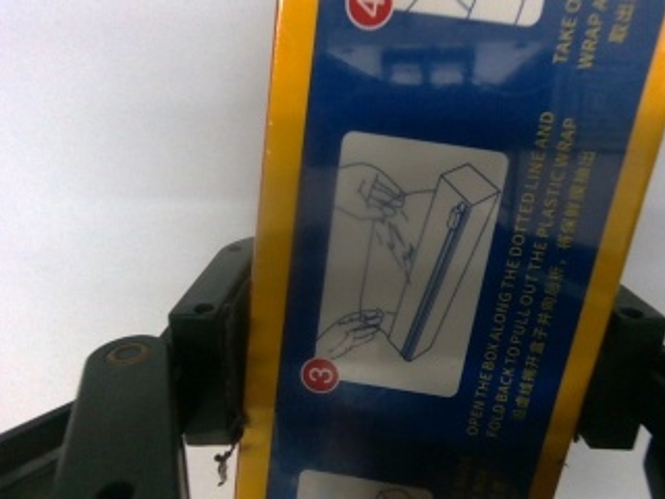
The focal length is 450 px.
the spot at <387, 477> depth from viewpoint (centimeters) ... 7
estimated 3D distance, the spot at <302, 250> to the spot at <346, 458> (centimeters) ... 3
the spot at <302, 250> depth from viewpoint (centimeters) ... 6
